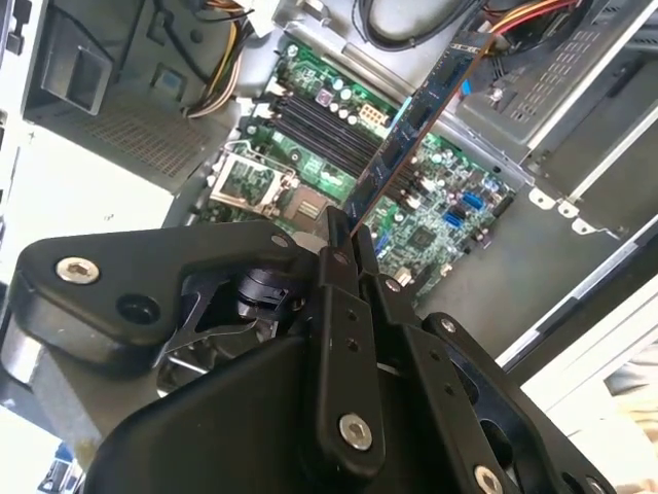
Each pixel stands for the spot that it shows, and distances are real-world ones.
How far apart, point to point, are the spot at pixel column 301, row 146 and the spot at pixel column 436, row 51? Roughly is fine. About 0.14 m, straight-line.
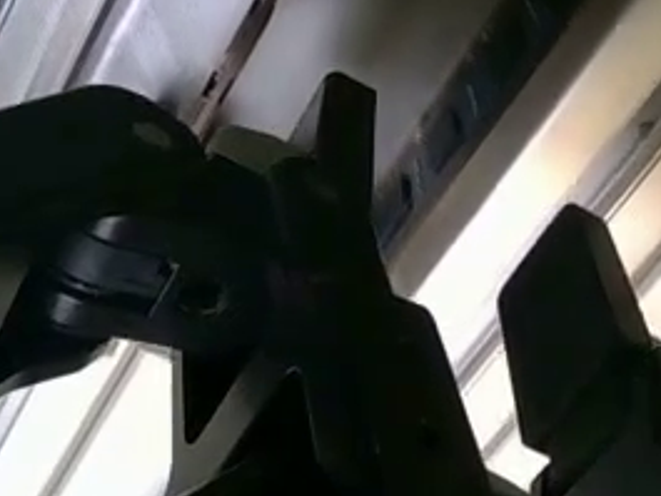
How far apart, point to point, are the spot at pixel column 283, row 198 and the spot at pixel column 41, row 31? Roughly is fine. About 0.07 m, straight-line.
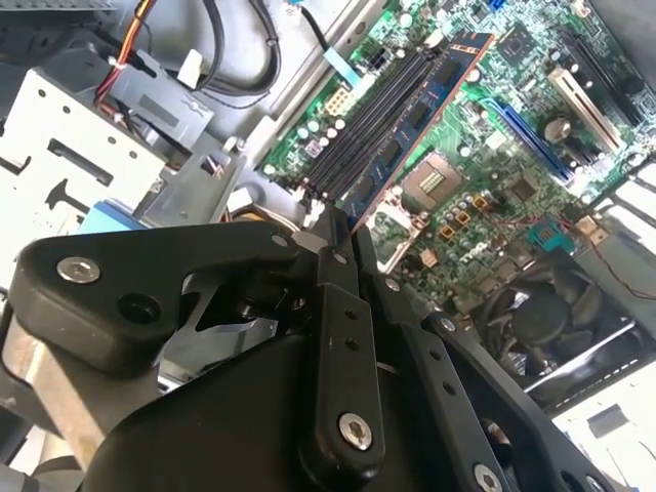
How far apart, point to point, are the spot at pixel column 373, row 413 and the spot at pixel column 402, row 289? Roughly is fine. About 0.06 m, straight-line.
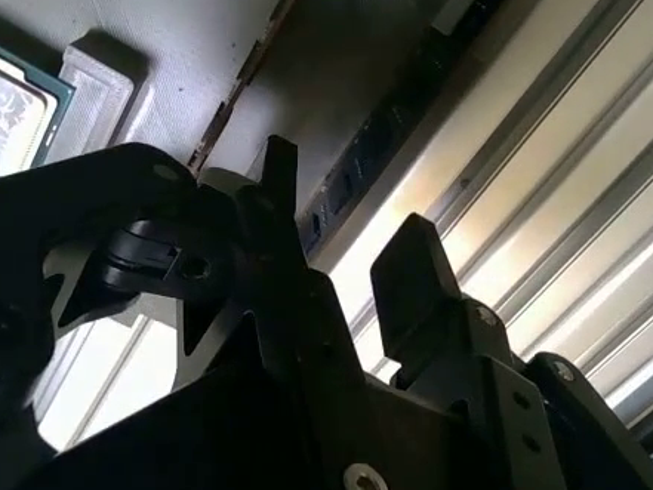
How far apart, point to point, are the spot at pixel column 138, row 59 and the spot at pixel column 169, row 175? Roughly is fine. About 0.05 m, straight-line.
